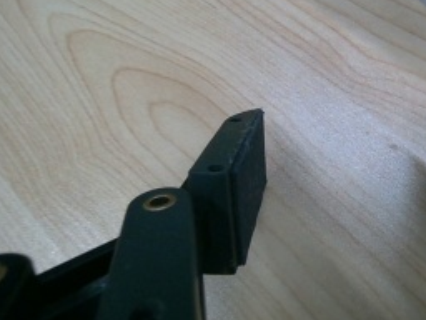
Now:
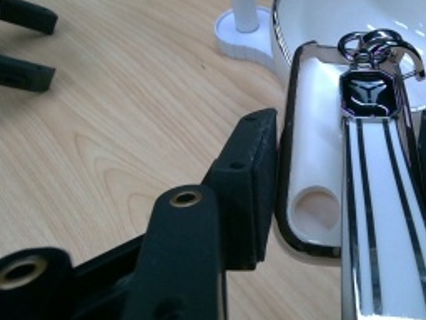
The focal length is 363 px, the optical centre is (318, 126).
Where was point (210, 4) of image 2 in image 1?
out of view
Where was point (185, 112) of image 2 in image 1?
out of view
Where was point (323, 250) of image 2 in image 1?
moved
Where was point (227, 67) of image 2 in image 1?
out of view
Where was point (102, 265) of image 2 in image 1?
on the gripper
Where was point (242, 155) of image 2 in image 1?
on the gripper
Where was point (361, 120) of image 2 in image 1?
out of view
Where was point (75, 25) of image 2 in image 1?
out of view
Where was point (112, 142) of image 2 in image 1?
out of view
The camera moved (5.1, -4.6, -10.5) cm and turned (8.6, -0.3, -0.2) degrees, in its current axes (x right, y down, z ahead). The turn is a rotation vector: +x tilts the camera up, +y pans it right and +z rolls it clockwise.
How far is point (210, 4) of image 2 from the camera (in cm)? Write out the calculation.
Match in image 1: out of view, so can't triangulate
Depth by eye ≈ 36.5 cm
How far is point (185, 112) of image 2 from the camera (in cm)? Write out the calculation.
Match in image 1: out of view, so can't triangulate
Depth by eye ≈ 27.8 cm
